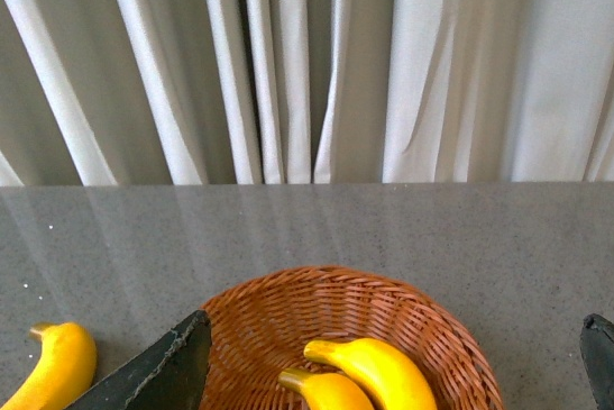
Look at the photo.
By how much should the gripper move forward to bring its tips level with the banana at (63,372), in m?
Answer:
0.159 m
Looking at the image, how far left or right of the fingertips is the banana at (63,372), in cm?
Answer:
23.4 cm to the left
